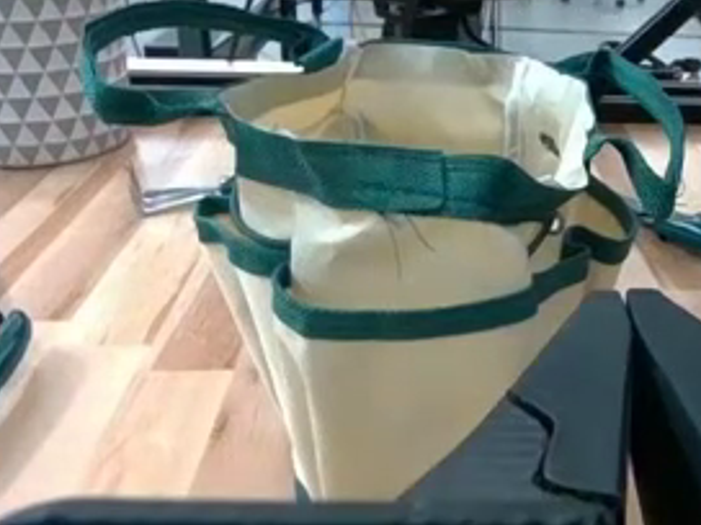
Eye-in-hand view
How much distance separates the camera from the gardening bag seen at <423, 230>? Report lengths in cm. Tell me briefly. Depth: 18.7 centimetres.
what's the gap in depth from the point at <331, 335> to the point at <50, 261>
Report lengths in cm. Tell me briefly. Roughly 33.8 centimetres.
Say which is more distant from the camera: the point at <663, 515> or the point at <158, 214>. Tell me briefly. That would be the point at <158, 214>.
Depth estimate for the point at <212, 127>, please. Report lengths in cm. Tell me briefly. Estimated at 74.7 centimetres.
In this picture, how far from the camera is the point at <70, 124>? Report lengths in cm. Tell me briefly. The depth is 66.2 centimetres.
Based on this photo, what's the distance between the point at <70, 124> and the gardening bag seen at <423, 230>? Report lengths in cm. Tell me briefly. Approximately 52.9 centimetres.
